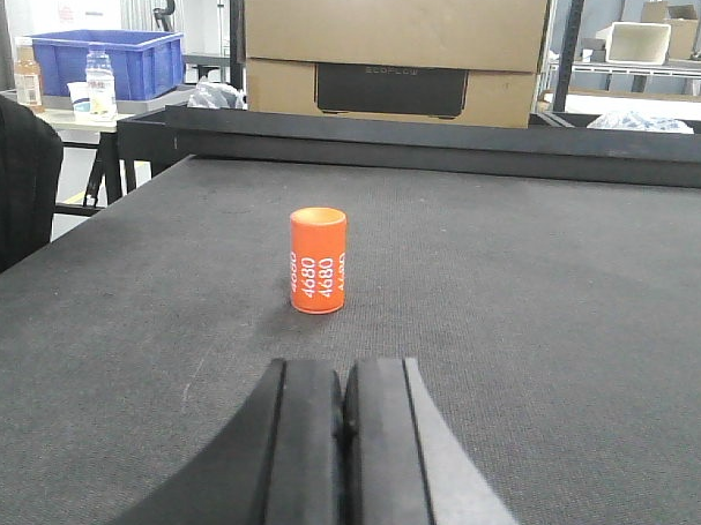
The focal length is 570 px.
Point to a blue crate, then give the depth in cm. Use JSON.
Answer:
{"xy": [150, 67], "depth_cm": 149.4}

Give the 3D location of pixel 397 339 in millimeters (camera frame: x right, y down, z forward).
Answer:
(36, 58, 436)

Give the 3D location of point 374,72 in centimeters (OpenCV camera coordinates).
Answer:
(3.8, -29.8, 88.4)

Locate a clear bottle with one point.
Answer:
(98, 84)

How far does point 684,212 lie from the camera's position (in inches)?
30.94

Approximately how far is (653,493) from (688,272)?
1.178ft

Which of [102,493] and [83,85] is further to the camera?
[83,85]

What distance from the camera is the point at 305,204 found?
738 millimetres

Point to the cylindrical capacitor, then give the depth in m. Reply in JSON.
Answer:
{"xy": [319, 260], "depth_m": 0.444}

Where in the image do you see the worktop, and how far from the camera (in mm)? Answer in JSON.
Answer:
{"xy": [531, 328], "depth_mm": 468}

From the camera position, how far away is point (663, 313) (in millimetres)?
509

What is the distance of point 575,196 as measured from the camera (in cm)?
83.1

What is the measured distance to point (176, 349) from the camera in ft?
1.344

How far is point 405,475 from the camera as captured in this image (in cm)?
7.9

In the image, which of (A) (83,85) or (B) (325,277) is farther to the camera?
(A) (83,85)

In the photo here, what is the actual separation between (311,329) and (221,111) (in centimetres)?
56.7

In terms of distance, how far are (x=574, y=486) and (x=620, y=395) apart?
0.336 feet

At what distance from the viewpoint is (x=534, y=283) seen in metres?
0.548

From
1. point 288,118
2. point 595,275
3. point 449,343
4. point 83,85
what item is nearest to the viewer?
point 449,343

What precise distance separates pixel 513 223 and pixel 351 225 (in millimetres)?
203

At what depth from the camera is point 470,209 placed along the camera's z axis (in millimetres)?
752
